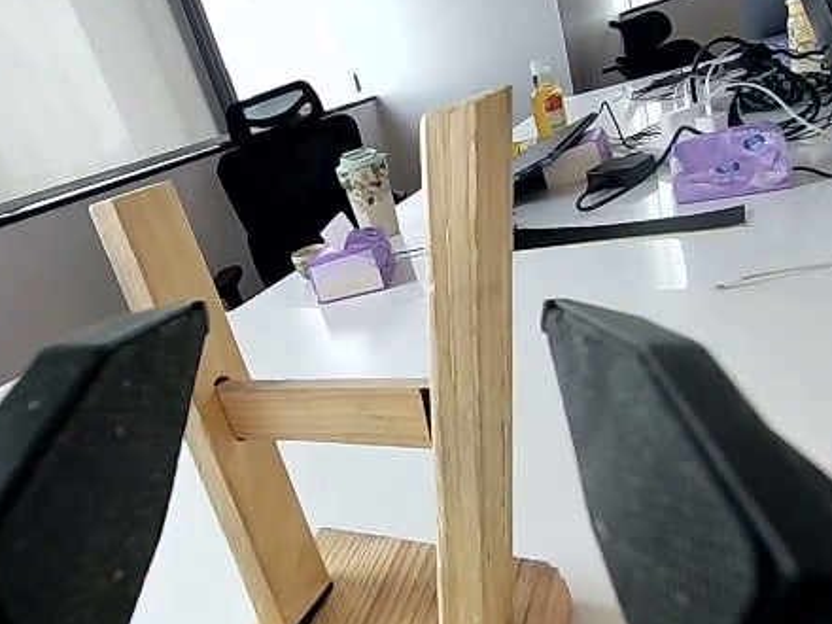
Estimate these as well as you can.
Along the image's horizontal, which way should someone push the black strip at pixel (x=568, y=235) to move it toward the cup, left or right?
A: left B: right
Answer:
A
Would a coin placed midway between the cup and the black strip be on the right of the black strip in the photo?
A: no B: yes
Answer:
A
